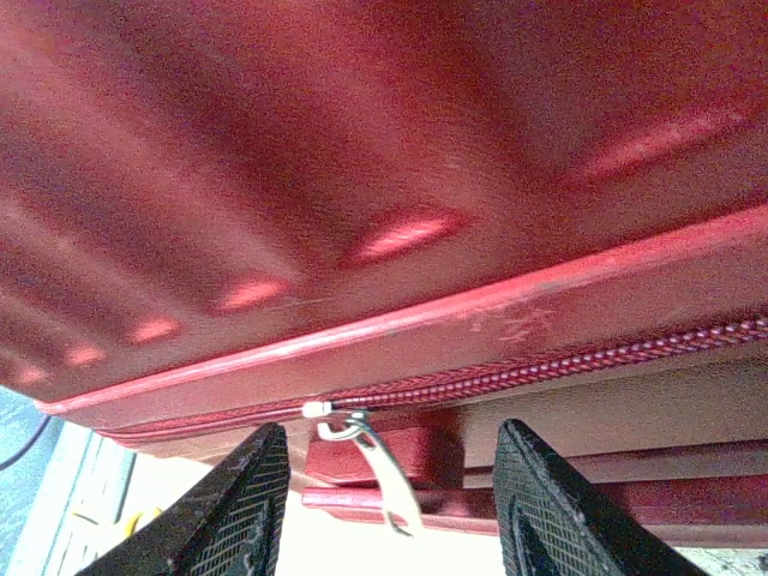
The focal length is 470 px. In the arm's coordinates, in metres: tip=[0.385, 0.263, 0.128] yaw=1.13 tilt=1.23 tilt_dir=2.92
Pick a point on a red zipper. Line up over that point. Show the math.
Red zipper: at (484, 378)
Going straight down, the gripper lands at: (469, 490)
Offset right in the picture ≈ 0.024 m
Offset up in the picture ≈ 0.006 m
Picture right, in the arm's axes = (cos(yaw), sin(yaw)) = (cos(1.13), sin(1.13)) = (0.427, 0.904)
Picture up, in the arm's axes = (-sin(yaw), cos(yaw)) = (-0.904, 0.427)
Move = offset right × picture right + offset up × picture up = 0.024 × (0.427, 0.904) + 0.006 × (-0.904, 0.427) = (0.005, 0.024) m
Goal = tip + move = (0.385, 0.263) + (0.005, 0.024) = (0.390, 0.287) m
Length of the move = √(0.005² + 0.024²) = 0.025 m
Lined up to begin with (within 0.02 m)? 0.025 ≥ 0.02, so no
